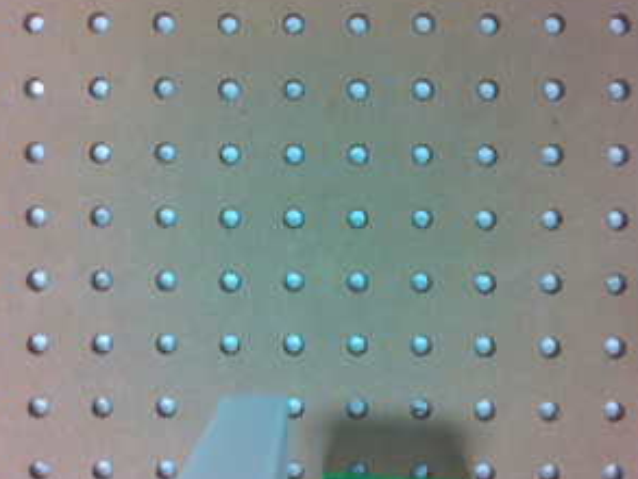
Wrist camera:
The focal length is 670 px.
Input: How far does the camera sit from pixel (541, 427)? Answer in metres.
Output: The camera is 0.263 metres from pixel (541, 427).
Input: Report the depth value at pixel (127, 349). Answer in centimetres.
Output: Roughly 26.5 centimetres.
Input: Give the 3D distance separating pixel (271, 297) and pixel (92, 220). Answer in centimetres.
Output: About 7.6 centimetres.
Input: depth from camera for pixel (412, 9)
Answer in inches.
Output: It's 10.3 inches away.
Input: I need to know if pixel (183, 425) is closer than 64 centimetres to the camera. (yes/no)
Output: Yes
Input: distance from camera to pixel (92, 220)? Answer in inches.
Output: 10.4 inches from the camera.
